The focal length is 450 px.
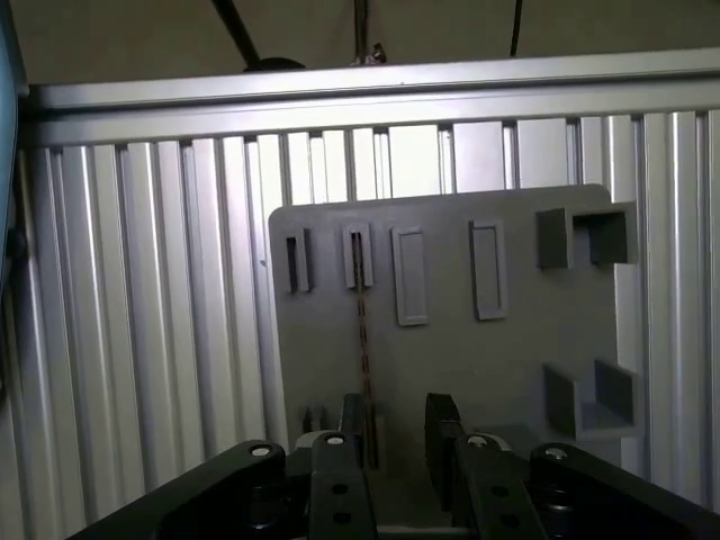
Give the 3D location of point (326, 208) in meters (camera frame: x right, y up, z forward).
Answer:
(-0.020, 0.039, 0.264)

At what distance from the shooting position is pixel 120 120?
0.880ft

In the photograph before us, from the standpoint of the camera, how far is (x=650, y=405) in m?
0.279

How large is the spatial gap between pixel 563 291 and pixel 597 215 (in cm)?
5.2

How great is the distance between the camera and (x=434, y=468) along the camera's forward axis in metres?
0.130

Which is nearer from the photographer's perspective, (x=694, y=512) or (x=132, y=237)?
(x=694, y=512)

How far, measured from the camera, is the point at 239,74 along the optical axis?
266 millimetres

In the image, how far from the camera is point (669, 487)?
282 millimetres

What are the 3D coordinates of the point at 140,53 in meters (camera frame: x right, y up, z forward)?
(-0.519, 0.521, 1.035)

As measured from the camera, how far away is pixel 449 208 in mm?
264

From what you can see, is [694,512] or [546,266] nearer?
[694,512]

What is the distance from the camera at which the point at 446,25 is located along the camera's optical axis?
3.416ft

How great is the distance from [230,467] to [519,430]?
21.6 cm

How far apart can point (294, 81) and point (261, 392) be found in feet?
0.628

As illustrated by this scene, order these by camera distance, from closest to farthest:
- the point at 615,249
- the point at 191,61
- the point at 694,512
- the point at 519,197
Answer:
the point at 694,512 < the point at 615,249 < the point at 519,197 < the point at 191,61

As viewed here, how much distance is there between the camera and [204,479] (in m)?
0.093

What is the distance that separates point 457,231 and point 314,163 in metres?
0.095

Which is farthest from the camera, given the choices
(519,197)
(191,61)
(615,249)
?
(191,61)

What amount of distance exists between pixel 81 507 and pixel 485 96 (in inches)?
14.26

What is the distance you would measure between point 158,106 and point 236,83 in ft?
0.168

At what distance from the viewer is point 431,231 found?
26.5 centimetres

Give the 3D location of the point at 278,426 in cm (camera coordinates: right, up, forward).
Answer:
(-5.2, -9.6, 27.9)

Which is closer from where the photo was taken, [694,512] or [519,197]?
[694,512]
